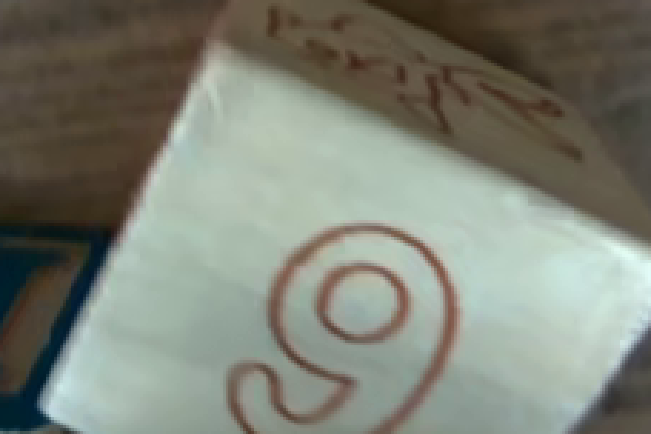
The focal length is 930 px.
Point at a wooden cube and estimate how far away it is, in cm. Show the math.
Location: (389, 278)
Edge pixels: (145, 181), (596, 397)
Size in the image = sqrt((596 - 145)**2 + (397 - 181)**2) = 500 px
True size ~ 3.1 cm
Depth = focal length * true size / size in the image = 930 * 3.1 / 500 = 5.8 cm
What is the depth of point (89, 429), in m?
0.063
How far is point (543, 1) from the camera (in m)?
0.078
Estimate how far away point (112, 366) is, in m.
0.061
